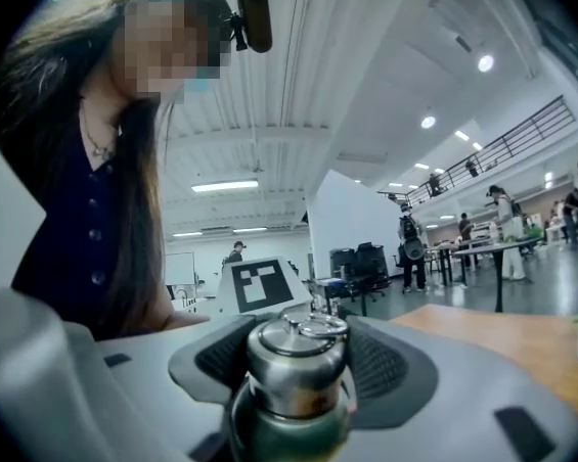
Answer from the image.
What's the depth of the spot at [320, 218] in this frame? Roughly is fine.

Around 122 inches

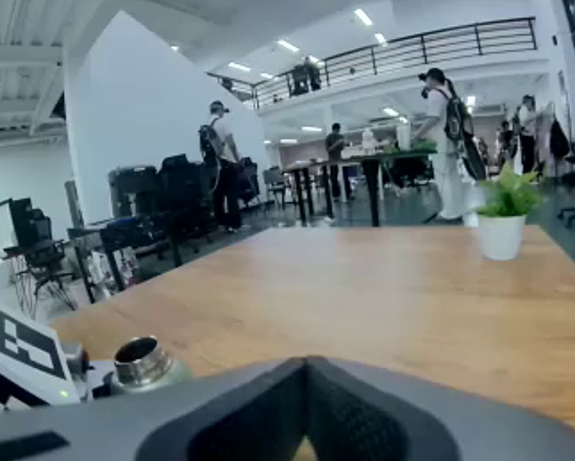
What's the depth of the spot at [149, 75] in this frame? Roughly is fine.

Around 110 inches

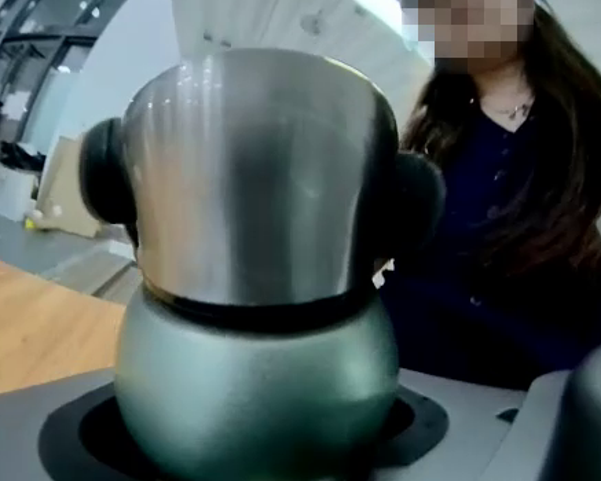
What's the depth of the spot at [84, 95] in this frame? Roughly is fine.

Around 48 inches

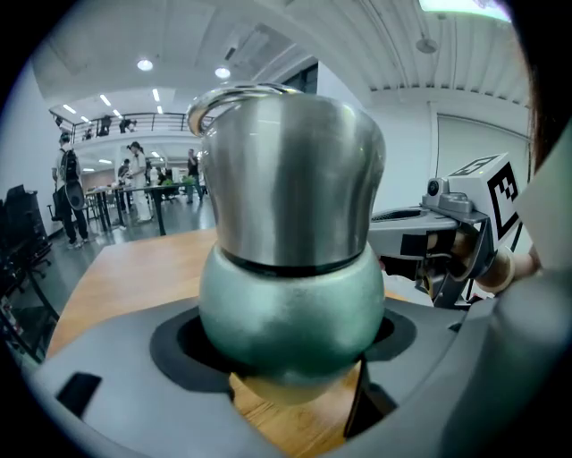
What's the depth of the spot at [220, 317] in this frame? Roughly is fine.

Around 2 inches

